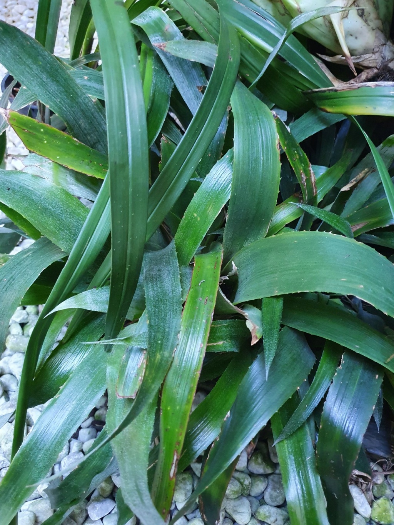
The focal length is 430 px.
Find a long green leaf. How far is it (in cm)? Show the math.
Location: (58, 292)
Edges: (12, 454), (106, 177)
Apparent size = sqrt((106 - 12)^2 + (454 - 177)^2) = 293 px
True size ≈ 27.4 cm
Distance = focal length * true size / apparent size = 430 * 27.4 / 293 = 40.2 cm
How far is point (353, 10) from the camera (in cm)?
51.2
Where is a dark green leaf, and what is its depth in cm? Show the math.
Location: (186, 373)
Edges: (161, 514), (217, 245)
Apparent size = sqrt((217 - 161)^2 + (514 - 245)^2) = 275 px
True size ≈ 22.6 cm
Distance = focal length * true size / apparent size = 430 * 22.6 / 275 = 35.3 cm
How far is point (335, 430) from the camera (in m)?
0.398
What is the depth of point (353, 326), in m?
0.401
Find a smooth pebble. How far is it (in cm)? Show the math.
Location: (360, 502)
Edges: (352, 484), (369, 519)
Apparent size = sqrt((369 - 352)^2 + (519 - 484)^2) = 39 px
True size ≈ 3.9 cm
Distance = focal length * true size / apparent size = 430 * 3.9 / 39 = 43.0 cm
